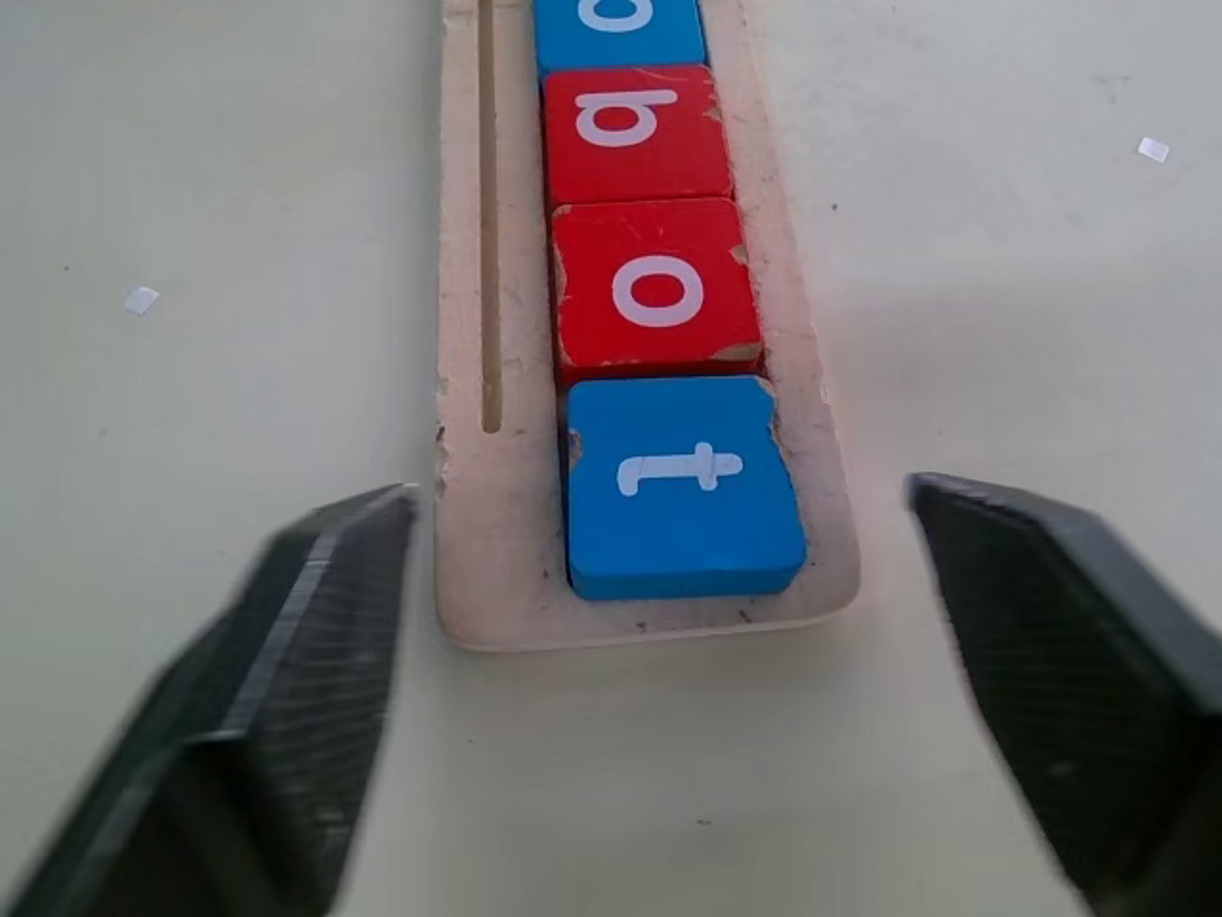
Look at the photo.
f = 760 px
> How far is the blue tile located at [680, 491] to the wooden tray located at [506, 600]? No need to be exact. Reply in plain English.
3 cm
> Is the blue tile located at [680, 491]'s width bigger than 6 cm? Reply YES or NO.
NO.
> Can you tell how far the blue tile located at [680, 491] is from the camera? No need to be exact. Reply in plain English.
The camera is 10 cm from the blue tile located at [680, 491].
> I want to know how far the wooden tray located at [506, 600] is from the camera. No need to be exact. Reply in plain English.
It's 10 cm away.
